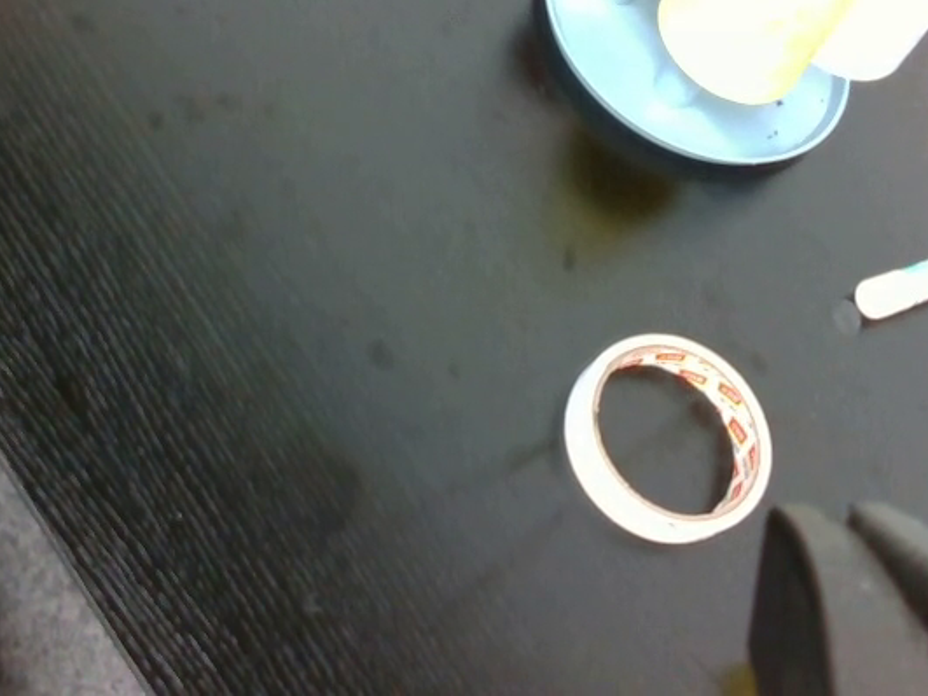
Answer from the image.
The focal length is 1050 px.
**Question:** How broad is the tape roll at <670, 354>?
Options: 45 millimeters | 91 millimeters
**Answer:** 91 millimeters

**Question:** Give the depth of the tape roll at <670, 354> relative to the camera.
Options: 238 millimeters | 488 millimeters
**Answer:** 488 millimeters

